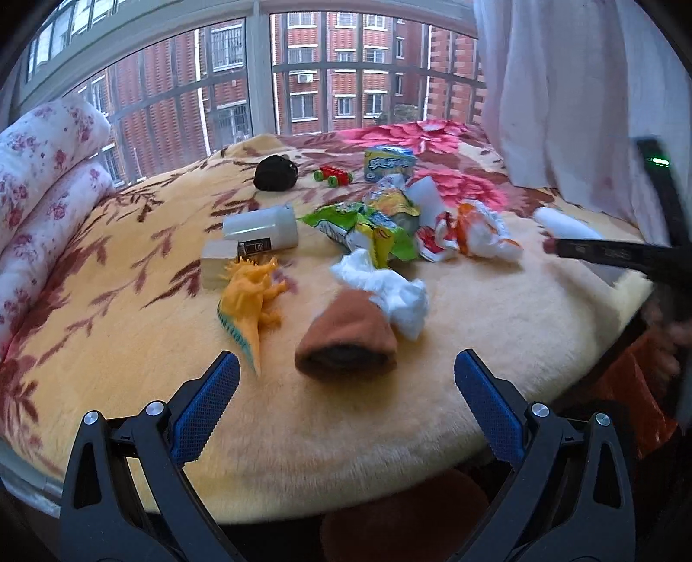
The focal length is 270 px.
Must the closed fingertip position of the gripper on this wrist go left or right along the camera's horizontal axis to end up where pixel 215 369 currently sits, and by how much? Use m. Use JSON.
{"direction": "left", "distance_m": 0.051}

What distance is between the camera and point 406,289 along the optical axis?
0.15 metres

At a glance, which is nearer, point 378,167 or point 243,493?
point 243,493

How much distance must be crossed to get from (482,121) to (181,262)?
69.6 cm

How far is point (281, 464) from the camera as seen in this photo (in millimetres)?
115

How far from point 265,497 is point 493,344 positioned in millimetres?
176

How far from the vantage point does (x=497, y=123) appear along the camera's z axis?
454 mm

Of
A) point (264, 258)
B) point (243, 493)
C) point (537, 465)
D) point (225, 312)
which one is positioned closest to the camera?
point (537, 465)

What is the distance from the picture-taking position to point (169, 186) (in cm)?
44.0

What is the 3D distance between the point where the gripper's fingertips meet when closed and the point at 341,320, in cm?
1.5

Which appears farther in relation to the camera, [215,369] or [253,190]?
[253,190]

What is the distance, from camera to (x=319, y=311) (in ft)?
0.65

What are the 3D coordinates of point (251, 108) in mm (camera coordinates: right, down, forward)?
(-246, -437, 539)

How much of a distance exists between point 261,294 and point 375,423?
0.376 feet

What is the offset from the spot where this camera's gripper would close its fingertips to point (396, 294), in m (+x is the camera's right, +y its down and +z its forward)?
(0.030, -0.027, 0.029)

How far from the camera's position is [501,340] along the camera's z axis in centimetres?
16.5

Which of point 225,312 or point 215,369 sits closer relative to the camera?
point 215,369

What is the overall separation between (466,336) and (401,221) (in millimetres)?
129

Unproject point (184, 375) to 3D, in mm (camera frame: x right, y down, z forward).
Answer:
(-112, 65, 149)

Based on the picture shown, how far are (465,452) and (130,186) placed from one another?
0.78m

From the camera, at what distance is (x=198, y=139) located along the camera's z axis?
2.058 feet

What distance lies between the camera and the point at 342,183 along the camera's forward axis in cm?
40.6

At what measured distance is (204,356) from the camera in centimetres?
16.3

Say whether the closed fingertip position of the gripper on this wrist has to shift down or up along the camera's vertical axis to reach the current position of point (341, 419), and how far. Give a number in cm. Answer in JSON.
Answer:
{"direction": "down", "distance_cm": 4.2}

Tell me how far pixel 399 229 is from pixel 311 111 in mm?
670

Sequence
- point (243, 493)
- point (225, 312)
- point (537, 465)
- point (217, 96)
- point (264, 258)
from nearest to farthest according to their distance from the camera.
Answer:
point (537, 465)
point (243, 493)
point (225, 312)
point (264, 258)
point (217, 96)

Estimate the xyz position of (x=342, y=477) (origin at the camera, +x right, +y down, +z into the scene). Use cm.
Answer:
(-0.3, 10.6, 11.5)
